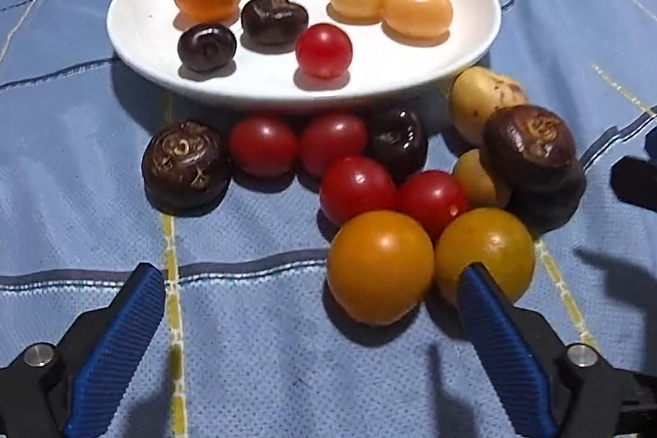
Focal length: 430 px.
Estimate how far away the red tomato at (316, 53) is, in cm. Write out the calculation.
Physical size ≈ 3.0 cm
Edge pixels: (295, 53), (352, 53)
Size in the image = 352 - 295 = 57 px
Depth = focal length · physical size / size in the image = 430 · 3.0 / 57 = 22.6 cm
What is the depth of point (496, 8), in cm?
23.5
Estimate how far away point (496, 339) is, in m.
0.08
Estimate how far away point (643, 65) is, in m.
0.26
